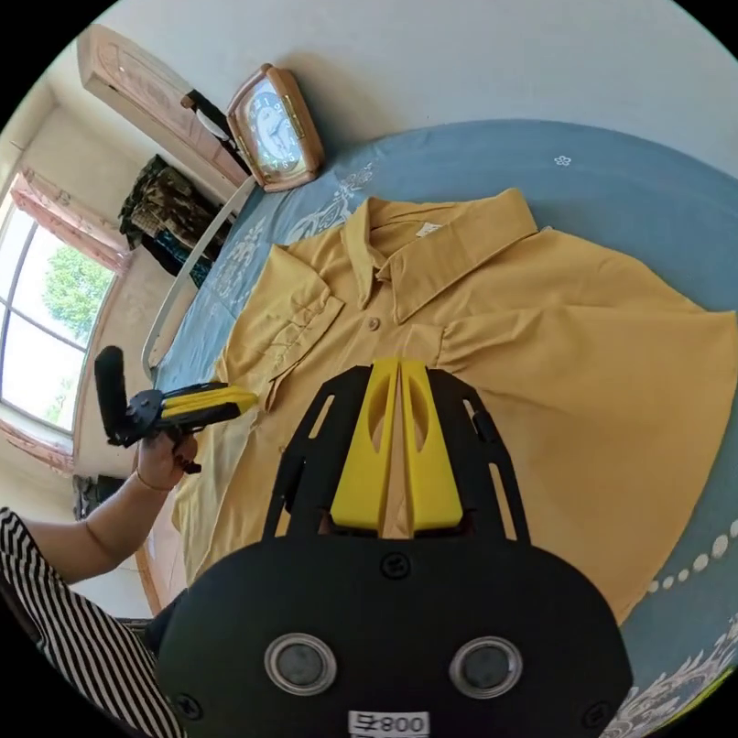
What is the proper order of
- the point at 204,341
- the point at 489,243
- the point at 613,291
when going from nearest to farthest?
the point at 613,291, the point at 489,243, the point at 204,341

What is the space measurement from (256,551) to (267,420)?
35.4cm

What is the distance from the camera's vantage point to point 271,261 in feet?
1.703

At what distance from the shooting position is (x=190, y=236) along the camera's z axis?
1722 millimetres

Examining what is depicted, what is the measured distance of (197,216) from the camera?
1.672m

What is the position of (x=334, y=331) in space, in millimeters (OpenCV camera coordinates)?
(-48, -51, 351)

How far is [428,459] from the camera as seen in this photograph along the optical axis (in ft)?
0.239

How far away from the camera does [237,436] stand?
15.99 inches

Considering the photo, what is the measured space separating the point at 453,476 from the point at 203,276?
2.975 m

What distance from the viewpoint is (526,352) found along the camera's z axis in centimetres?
19.2

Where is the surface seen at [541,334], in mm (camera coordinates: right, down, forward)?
(148, -30, 188)

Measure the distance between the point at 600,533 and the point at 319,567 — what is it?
0.207 m

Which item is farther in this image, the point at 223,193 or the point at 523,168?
the point at 223,193

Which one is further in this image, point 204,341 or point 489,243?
point 204,341

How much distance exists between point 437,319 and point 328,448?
0.705ft

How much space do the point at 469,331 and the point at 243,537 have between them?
0.426 m

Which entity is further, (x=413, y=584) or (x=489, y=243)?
(x=489, y=243)

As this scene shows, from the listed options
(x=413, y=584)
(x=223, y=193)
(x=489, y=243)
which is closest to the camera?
(x=413, y=584)

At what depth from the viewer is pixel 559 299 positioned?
0.612ft

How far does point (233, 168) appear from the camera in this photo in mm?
1348

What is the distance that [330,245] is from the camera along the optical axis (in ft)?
1.383

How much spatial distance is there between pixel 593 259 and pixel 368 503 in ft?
0.875

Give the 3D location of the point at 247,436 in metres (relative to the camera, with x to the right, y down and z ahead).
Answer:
(-0.200, 0.109, 0.389)
